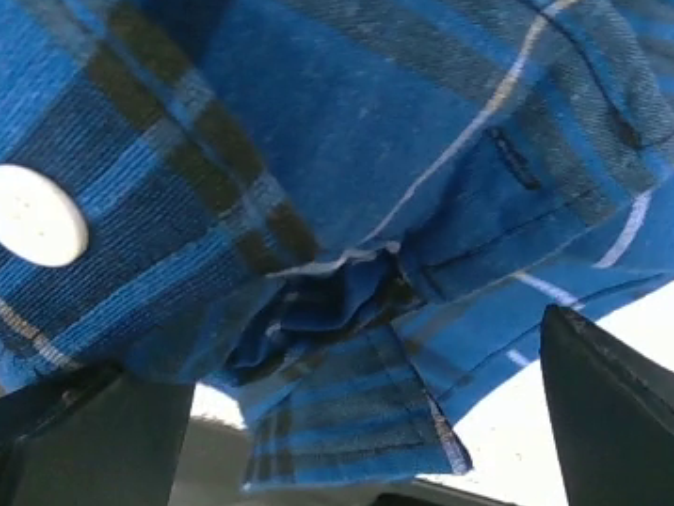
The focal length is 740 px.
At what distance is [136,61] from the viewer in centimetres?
8.6

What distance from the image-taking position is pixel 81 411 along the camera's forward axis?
0.311 feet

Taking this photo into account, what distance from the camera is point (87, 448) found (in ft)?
0.316

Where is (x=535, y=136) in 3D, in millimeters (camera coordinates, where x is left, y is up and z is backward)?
(-31, 18, -112)

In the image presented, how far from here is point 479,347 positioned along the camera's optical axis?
0.186 m

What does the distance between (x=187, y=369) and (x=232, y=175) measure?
0.144ft

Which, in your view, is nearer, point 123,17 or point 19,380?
point 123,17

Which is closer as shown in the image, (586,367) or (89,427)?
(89,427)

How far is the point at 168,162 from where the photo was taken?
0.295 feet

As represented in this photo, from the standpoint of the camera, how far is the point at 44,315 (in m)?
0.100

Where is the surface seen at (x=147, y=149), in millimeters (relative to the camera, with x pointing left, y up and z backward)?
(22, 12, -89)

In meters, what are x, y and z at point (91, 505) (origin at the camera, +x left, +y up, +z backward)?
(0.031, -0.032, -0.097)

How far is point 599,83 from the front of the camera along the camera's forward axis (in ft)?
0.350

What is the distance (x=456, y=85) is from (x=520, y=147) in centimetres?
1.8

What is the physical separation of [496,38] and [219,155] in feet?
0.134

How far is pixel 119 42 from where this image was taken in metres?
0.085

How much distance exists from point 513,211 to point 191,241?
5.5 cm

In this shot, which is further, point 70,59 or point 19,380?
point 19,380

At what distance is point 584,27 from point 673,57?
0.026 metres

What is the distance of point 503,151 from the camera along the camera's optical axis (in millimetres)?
115

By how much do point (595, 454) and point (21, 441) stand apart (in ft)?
0.268
